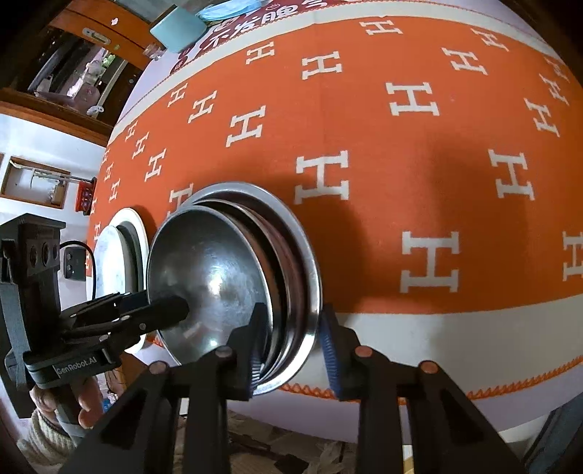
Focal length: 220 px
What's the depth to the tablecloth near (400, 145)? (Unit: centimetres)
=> About 14.9 centimetres.
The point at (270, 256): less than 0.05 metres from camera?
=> No.
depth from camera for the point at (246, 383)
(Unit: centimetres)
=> About 6.5 centimetres.
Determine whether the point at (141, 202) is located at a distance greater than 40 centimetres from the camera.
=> No.
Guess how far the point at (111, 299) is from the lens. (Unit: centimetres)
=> About 15.1 centimetres.
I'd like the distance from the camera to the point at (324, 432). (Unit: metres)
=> About 0.152 metres.
